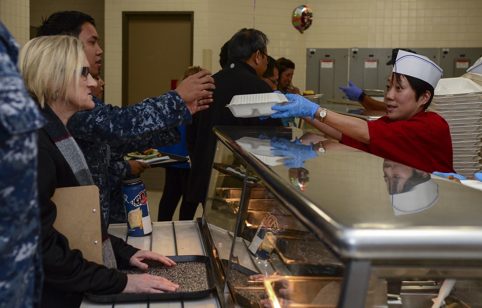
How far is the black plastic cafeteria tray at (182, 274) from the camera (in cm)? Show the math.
Endpoints: (85, 295), (214, 289)
Physical span: about 35.0 cm
Span in the image = sqrt((214 - 85)^2 + (295 - 289)^2) = 129 px
Focal length: about 460 px
Distance from the camera = focal length * physical span / span in the image = 460 * 35.0 / 129 = 124.8 cm
